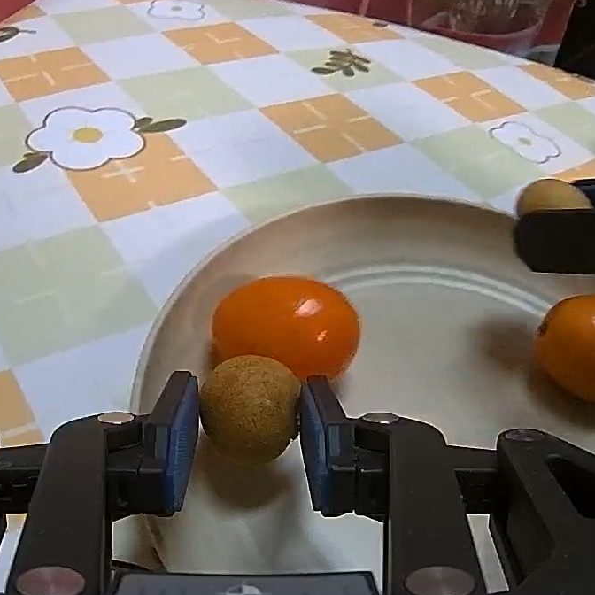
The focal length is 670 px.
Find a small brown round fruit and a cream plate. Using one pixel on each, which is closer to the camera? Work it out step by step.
Small brown round fruit: at (248, 421), depth: about 14.7 cm
Cream plate: at (444, 254), depth: about 25.0 cm
Compare the depths: 14.7 < 25.0
Closer: small brown round fruit
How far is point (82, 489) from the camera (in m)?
0.083
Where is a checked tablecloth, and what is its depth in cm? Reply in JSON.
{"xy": [80, 165], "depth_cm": 29.4}
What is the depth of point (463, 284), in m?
0.246
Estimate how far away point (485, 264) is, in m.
0.248
